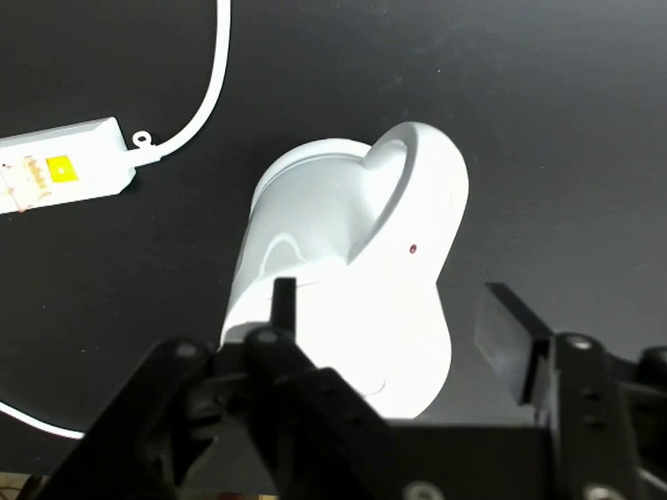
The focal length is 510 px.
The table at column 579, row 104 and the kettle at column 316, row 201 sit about 0.217 m from each other.
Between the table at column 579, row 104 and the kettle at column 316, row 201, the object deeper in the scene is the table.
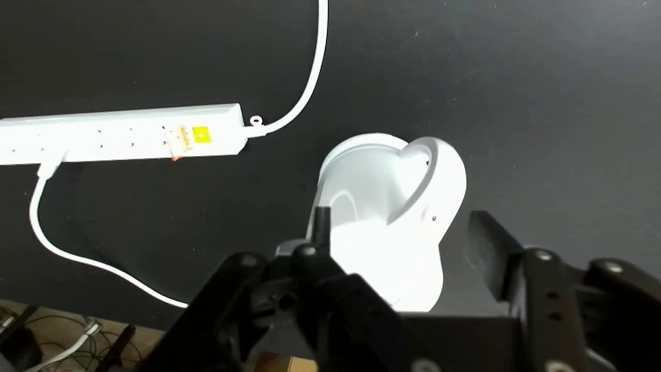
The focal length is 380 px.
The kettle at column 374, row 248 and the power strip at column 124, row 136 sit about 0.340 m from each other.
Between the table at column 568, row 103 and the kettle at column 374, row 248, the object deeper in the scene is the table.
